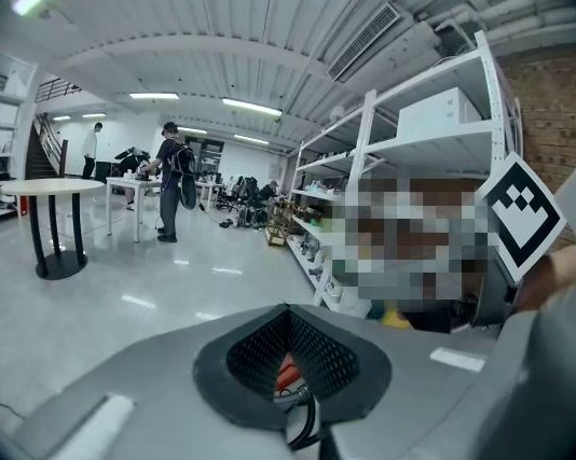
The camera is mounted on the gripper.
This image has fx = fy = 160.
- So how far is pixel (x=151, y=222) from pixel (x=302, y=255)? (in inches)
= 103.6
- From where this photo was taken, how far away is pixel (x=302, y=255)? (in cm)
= 217.1
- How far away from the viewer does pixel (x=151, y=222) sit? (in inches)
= 93.3
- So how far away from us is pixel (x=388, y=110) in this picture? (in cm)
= 106.3
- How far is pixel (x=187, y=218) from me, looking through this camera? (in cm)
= 311.8
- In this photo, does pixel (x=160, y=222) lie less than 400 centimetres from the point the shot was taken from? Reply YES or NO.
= YES
